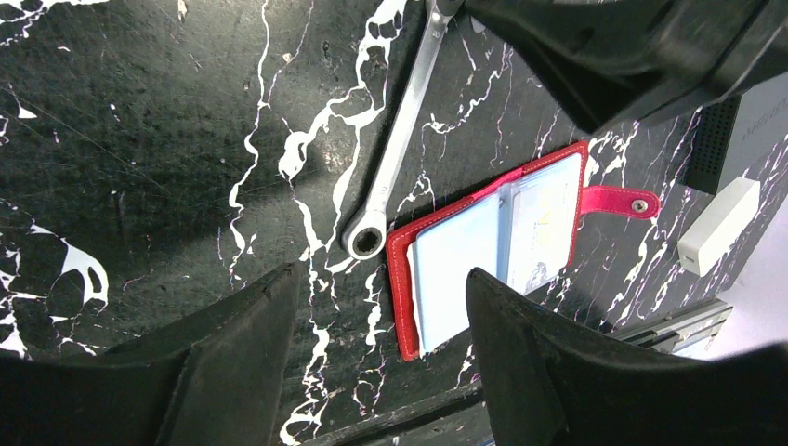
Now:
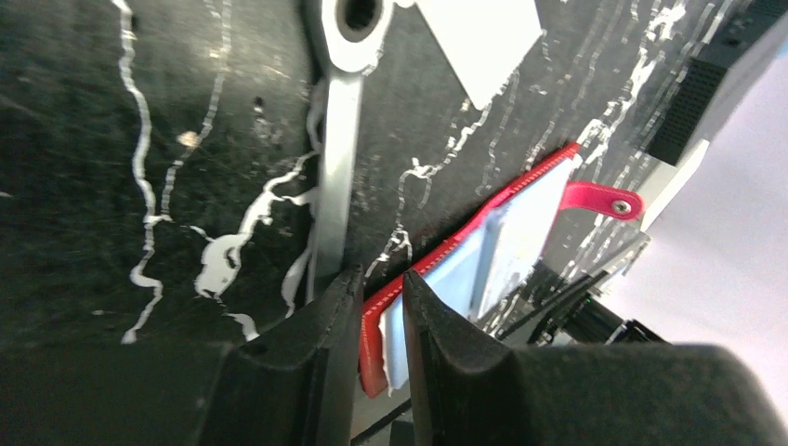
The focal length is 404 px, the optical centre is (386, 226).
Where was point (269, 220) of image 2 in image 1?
[327, 130]
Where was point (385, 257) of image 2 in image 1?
[412, 198]
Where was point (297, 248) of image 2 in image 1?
[346, 160]
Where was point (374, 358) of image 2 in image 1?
[405, 302]
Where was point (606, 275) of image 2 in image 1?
[676, 337]
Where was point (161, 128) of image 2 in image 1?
[274, 47]
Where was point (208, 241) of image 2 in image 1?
[290, 132]
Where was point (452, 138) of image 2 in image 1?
[461, 106]
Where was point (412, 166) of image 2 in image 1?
[430, 120]
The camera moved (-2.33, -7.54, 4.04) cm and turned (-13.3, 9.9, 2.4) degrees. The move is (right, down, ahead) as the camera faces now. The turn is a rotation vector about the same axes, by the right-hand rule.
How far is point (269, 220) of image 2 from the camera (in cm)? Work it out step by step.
Match in image 1: (327, 130)
Lens distortion: small
Without the rotation = (327, 130) rotated by (13.3, -9.9, -2.4) degrees = (237, 20)
Disparity in y = 20 - 220 = -200 px
Pixels from centre = 20 - 226 = -206 px
Depth = (focal length * move down - pixels from centre * move ahead) / disparity = (404 * (-7.54) - (-206) * 4.04) / (-200) = (-3046.16 - (-832.24)) / (-200) = -2213.92 / (-200) = 11.1 cm
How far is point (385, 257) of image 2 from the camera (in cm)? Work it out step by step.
Match in image 1: (412, 198)
Lens distortion: small
Without the rotation = (412, 198) rotated by (13.3, -9.9, -2.4) degrees = (338, 100)
Disparity in y = 100 - 257 = -157 px
Pixels from centre = 100 - 226 = -126 px
Depth = (focal length * move down - pixels from centre * move ahead) / disparity = (404 * (-7.54) - (-126) * 4.04) / (-157) = (-3046.16 - (-509.04)) / (-157) = -2537.12 / (-157) = 16.2 cm
